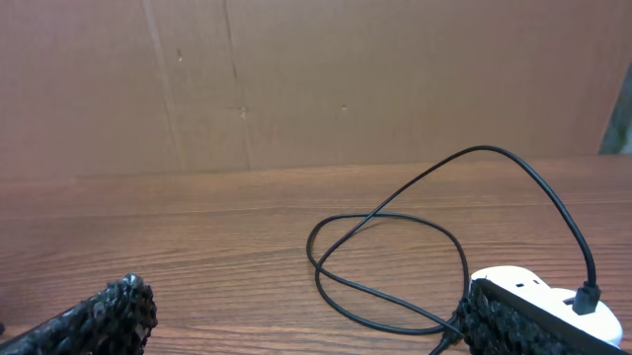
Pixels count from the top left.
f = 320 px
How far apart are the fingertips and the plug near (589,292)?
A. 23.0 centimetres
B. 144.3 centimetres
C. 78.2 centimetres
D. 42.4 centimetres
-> A. 23.0 centimetres
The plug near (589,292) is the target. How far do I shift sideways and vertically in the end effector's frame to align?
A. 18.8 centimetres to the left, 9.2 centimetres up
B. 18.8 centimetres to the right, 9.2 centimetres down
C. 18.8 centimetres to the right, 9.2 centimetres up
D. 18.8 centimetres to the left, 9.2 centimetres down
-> B. 18.8 centimetres to the right, 9.2 centimetres down
